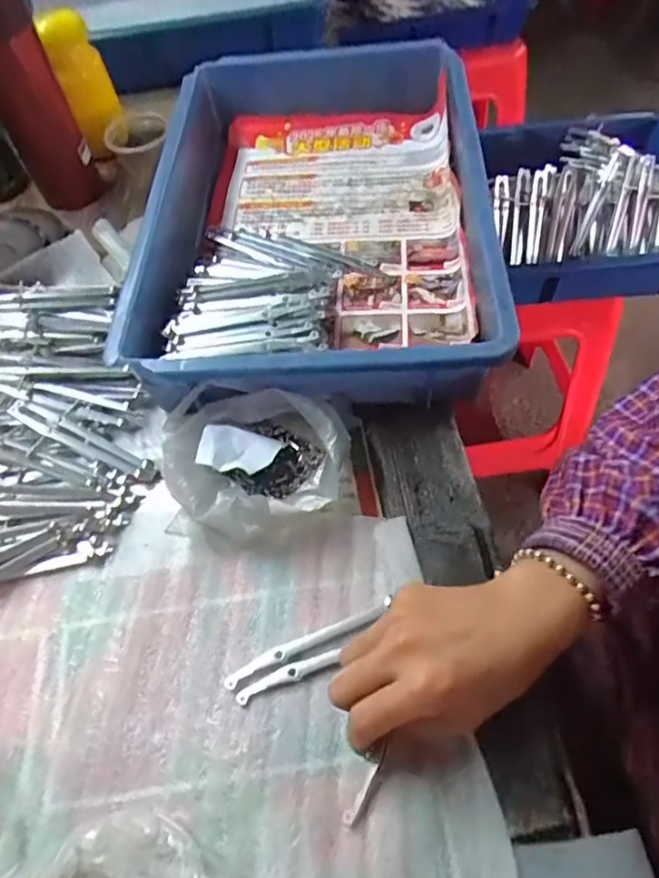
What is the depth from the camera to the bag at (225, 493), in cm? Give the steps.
Opposite edges: (161, 456), (349, 456)
Actual size parallel to the image plane ≈ 13.5 cm
Apparent size = 349 − 161 = 188 px
Focal length ≈ 580 px
Depth = focal length × actual size / apparent size = 580 × 13.5 / 188 = 41.6 cm
